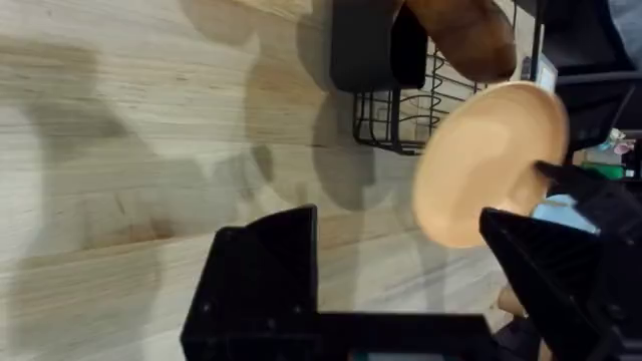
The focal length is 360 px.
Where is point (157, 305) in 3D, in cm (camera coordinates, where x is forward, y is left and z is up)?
(34.2, 15.0, -11.4)

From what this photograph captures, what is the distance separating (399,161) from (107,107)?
0.406m

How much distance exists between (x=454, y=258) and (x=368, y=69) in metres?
0.502

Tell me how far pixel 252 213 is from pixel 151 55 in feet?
0.595

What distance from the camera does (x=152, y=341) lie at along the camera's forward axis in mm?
343

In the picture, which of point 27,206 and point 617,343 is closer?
point 617,343

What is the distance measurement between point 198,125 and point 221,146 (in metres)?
0.031

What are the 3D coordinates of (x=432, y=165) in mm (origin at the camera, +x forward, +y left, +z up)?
(330, -104, 16)

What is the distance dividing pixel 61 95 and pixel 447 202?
34.2cm

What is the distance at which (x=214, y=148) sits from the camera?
1.194 ft

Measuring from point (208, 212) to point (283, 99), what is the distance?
0.490ft

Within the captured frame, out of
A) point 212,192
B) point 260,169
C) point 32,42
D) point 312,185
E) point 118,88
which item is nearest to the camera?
point 32,42

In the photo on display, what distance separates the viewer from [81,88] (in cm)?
28.5

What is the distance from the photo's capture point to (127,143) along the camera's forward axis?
1.021 ft

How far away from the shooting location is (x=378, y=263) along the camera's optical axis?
0.562 m

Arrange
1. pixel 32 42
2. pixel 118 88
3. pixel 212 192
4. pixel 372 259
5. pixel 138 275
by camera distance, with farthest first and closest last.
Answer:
1. pixel 372 259
2. pixel 212 192
3. pixel 138 275
4. pixel 118 88
5. pixel 32 42

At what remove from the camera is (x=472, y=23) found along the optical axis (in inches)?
9.91

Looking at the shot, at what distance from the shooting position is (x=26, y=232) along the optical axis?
10.70 inches

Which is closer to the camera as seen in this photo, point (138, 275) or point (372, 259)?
point (138, 275)

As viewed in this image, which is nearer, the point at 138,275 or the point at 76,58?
the point at 76,58

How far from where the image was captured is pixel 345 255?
0.509m

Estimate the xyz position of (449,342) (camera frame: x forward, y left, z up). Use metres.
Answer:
(0.093, -0.034, -0.040)

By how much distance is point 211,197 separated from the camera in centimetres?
36.7
